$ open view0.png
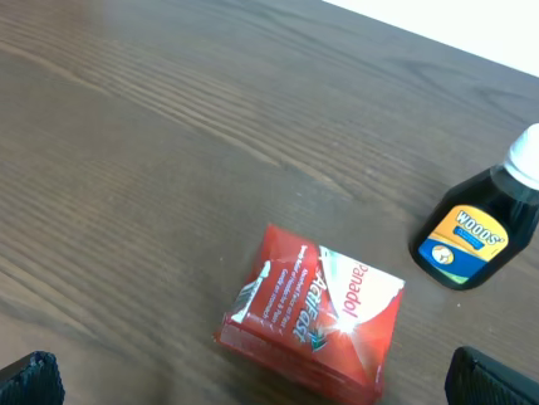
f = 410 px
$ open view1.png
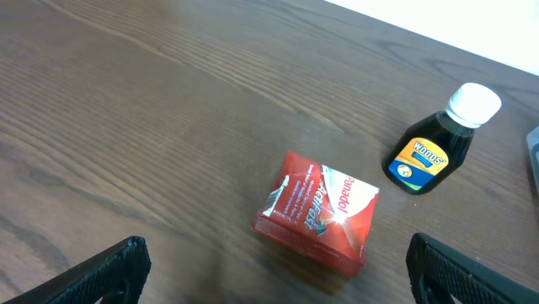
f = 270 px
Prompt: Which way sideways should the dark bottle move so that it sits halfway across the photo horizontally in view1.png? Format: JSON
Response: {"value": "left"}

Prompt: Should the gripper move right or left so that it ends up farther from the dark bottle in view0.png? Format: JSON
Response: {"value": "left"}

